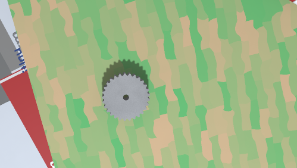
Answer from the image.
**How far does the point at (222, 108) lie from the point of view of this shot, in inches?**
14.9 in.

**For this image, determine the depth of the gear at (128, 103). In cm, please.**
34.9 cm.

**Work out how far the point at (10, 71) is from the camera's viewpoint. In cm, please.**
34.8 cm.

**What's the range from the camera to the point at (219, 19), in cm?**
36.4 cm.

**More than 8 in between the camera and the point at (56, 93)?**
Yes.

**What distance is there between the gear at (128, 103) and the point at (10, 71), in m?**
0.138 m.

